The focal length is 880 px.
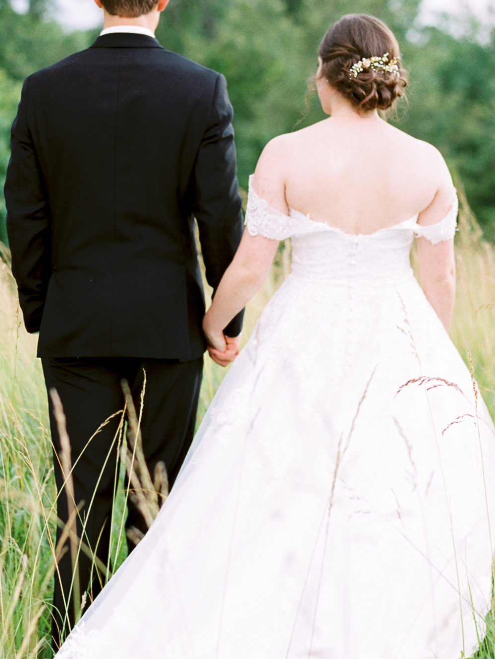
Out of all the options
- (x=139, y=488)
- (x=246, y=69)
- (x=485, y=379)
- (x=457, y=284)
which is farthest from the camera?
(x=246, y=69)

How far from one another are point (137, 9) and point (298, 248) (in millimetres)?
941

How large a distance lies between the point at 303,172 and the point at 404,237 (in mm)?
410

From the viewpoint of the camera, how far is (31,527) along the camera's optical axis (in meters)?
2.87

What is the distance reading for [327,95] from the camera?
289 centimetres

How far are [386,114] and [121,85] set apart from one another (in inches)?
36.3

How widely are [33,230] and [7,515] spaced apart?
35.9 inches

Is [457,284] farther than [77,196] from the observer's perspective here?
Yes

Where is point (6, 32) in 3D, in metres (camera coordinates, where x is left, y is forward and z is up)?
(6.94, 24.80, 8.53)

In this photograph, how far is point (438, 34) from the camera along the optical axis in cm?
2669

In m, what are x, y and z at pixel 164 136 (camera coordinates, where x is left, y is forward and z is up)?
(0.26, 2.77, 0.61)

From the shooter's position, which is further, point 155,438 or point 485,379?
point 485,379

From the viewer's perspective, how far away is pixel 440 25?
27963mm

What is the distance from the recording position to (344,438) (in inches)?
109

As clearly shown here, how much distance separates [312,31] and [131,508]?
21.5 m

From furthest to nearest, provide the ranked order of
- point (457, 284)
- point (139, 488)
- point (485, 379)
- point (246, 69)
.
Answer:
1. point (246, 69)
2. point (457, 284)
3. point (485, 379)
4. point (139, 488)

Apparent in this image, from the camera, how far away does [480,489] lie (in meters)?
2.88

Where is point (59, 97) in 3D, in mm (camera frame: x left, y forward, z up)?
(603, 2780, 744)

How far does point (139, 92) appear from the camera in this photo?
9.03 feet

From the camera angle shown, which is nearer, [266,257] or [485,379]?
[266,257]

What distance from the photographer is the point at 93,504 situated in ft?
10.0

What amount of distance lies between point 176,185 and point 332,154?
512mm

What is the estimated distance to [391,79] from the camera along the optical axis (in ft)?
9.22
